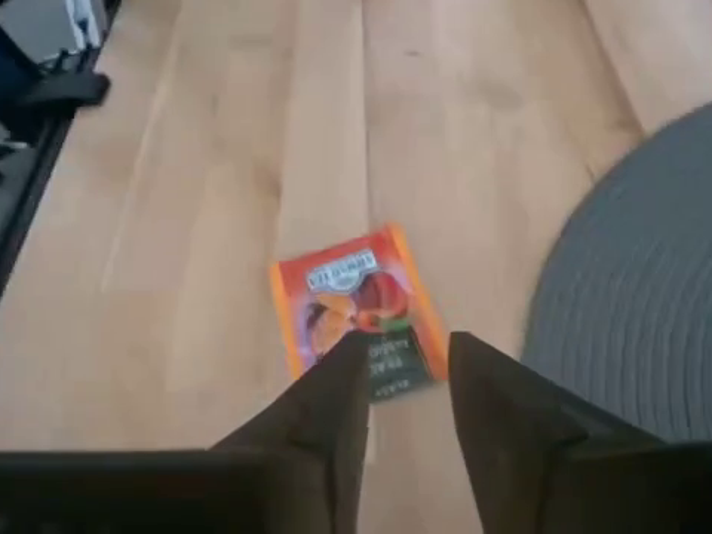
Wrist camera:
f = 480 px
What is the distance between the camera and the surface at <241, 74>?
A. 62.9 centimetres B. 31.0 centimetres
B
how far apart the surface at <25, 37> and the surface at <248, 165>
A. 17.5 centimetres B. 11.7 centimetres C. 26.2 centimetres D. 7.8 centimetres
C
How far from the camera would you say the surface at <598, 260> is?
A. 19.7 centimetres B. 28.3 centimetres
A
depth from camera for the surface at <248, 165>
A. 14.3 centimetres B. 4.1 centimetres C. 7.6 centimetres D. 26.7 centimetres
D
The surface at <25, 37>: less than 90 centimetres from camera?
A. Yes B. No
A
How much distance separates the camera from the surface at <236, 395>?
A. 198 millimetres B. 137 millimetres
A
